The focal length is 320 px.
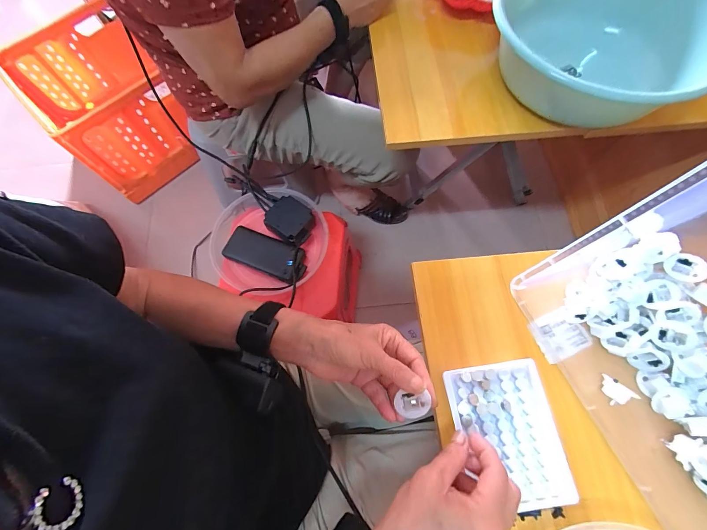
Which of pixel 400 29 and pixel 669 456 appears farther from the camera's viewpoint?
pixel 400 29

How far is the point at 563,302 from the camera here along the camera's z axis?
0.367m

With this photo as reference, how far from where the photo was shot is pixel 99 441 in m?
0.165

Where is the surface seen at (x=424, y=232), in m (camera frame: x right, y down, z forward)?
(0.219, -0.100, 0.964)

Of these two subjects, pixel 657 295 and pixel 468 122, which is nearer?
pixel 657 295

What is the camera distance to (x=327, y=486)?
402 mm

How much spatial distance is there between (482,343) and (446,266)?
97 millimetres

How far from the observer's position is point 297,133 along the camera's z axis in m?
0.608

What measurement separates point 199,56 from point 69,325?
41.7 cm

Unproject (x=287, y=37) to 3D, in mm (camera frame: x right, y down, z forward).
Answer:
(-101, -351, 488)

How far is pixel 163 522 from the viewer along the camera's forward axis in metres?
0.180

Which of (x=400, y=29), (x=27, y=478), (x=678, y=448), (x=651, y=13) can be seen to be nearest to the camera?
(x=27, y=478)

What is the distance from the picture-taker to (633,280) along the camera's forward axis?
340 millimetres

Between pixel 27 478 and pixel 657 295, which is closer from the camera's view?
pixel 27 478

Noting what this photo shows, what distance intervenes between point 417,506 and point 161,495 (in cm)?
16.9

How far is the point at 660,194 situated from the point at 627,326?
0.622ft

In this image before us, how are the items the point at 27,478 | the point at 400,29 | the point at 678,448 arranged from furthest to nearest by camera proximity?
the point at 400,29
the point at 678,448
the point at 27,478

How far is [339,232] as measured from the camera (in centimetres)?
70.2

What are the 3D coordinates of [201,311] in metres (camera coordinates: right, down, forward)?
(-0.151, 0.047, 0.316)

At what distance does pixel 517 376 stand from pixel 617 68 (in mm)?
518

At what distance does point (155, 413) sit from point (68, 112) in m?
1.226

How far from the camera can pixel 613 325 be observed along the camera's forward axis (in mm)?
344

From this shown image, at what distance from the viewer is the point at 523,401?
0.328m
